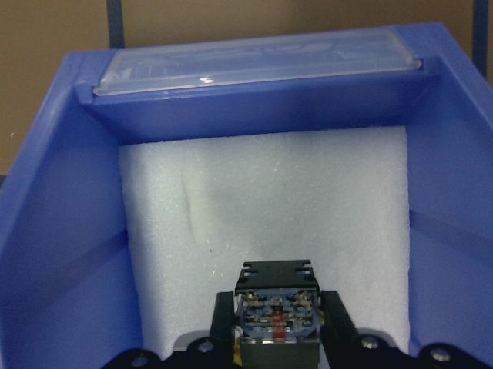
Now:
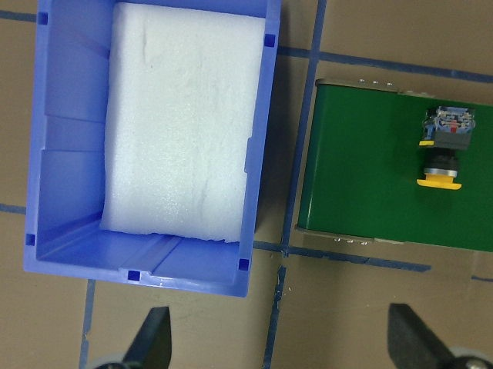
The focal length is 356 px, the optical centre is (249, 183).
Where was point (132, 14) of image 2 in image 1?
[156, 162]
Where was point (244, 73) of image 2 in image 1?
[381, 233]
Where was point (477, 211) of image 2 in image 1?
out of view
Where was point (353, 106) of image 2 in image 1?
out of view
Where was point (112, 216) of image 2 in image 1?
out of view
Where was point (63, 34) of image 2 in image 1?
[37, 306]
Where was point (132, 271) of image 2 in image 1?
out of view
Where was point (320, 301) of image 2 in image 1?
out of view
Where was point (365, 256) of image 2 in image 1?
out of view
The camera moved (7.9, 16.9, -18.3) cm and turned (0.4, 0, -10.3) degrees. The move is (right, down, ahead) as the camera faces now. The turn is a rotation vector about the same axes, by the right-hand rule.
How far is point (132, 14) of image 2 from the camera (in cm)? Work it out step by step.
Match in image 1: (156, 162)
Lens distortion: small
Without the rotation = (156, 162) rotated by (-0.4, 0, 10.3) degrees = (161, 148)
Parallax in y = 148 - 14 = 134 px
Pixels from centre = 148 - 183 = -35 px
Depth = (focal length · move down - pixels from centre · move ahead) / parallax = (356 · 16.9 - (-35) · (-18.3)) / 134 = (6016.4 - 640.5) / 134 = 5375.9 / 134 = 40.1 cm
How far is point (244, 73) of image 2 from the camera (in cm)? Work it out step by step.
Match in image 1: (381, 233)
Lens distortion: small
Without the rotation = (381, 233) rotated by (-0.4, 0, 10.3) degrees = (370, 258)
Parallax in y = 258 - 73 = 185 px
Pixels from centre = 258 - 183 = 75 px
Depth = (focal length · move down - pixels from centre · move ahead) / parallax = (356 · 16.9 - 75 · (-18.3)) / 185 = (6016.4 - (-1372.5)) / 185 = 7388.9 / 185 = 39.9 cm
